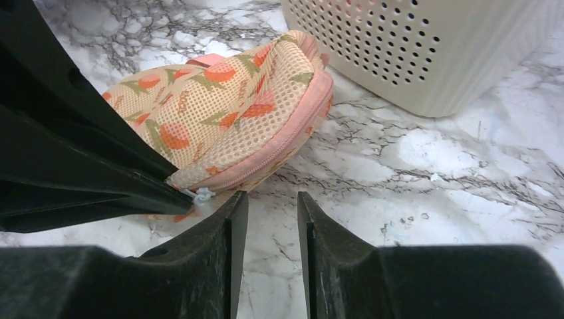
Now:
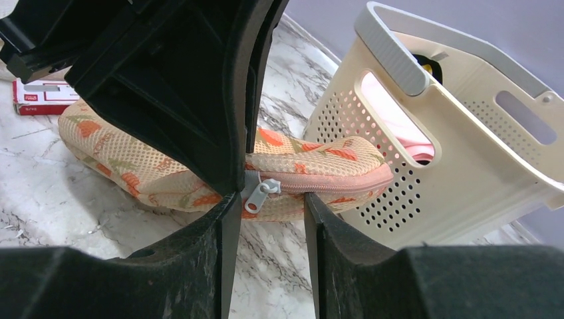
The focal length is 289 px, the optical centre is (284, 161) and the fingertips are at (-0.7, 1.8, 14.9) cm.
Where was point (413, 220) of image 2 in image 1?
[438, 54]
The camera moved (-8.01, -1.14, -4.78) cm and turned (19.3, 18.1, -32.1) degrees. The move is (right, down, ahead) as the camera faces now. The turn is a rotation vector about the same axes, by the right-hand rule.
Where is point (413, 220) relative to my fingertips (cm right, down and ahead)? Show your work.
Match in image 1: (438, 54)
Lens distortion: small
Without the rotation = (438, 54) rotated by (-19.3, -18.1, 32.1) degrees = (339, 219)
Parallax in x = 339 - 413 = -74 px
Pixels from centre = 339 - 284 = 55 px
Depth = (focal length × move right - pixels from centre × move ahead) / parallax = (289 × (-8.01) - 55 × (-4.78)) / (-74) = (-2314.89 - (-262.9)) / (-74) = -2051.99 / (-74) = 27.7 cm
Right of the camera = (x - centre x) × depth / focal length = (413 - 284) × 27.7 / 289 = 12.4 cm
Down from the camera = (y - centre y) × depth / focal length = (220 - 161) × 27.7 / 289 = 5.7 cm
Offset = (right, down, depth) - fingertips = (12.4, 5.7, 27.7) - (-0.7, 1.8, 14.9) = (13.1, 3.9, 12.8) cm
Between the fingers? no
